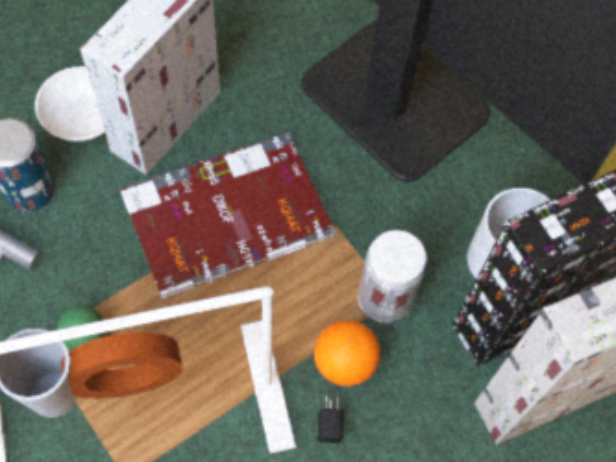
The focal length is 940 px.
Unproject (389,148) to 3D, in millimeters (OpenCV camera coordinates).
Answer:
(107, -107, 1254)

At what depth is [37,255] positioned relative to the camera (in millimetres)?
1156

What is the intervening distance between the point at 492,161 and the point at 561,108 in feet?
0.786

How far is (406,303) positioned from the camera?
3.632 feet

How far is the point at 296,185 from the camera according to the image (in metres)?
1.222

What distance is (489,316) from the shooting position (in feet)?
3.406

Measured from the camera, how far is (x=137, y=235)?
1.194m

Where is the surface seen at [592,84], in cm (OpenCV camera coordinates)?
(28.4, -14.6, 96.7)

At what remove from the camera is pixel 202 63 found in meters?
1.197

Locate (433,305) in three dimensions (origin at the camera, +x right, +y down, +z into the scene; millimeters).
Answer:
(155, 93, 1169)

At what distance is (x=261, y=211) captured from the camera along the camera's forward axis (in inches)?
47.39

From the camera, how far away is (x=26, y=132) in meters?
1.115

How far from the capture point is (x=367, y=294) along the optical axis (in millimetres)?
1108
